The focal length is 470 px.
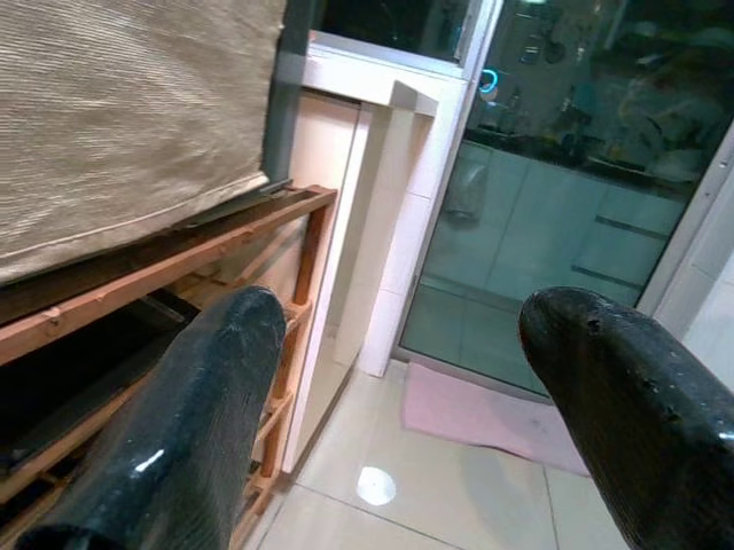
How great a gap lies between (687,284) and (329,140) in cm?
99.2

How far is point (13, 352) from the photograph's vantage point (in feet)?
0.721

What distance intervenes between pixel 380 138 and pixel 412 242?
1.713 feet

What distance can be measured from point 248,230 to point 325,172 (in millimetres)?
278

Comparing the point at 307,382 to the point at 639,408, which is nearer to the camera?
the point at 639,408

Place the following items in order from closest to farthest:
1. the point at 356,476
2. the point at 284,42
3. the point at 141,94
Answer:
the point at 141,94
the point at 284,42
the point at 356,476

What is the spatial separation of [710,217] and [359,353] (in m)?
0.947

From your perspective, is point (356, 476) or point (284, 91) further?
point (356, 476)

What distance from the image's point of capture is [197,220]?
14.36 inches

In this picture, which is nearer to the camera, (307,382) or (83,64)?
(83,64)

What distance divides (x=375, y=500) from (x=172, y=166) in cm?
87.5

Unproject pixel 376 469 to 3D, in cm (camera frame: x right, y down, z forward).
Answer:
(2.7, 46.1, 102.9)

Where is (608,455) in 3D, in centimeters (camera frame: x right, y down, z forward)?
(4.0, 3.1, 7.4)

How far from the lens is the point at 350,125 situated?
659 mm

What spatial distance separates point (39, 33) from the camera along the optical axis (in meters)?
0.194

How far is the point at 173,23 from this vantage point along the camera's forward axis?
265 mm

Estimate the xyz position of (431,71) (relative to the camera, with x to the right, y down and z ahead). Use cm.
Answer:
(16.0, -46.2, 108.8)

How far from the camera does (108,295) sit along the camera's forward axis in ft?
0.889

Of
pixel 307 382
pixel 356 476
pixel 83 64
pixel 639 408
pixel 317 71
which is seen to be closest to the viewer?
pixel 639 408

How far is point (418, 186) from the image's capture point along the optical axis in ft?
3.823

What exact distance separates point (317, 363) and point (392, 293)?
0.487 meters

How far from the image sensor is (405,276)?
123.6 centimetres

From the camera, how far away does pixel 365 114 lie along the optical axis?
645 millimetres
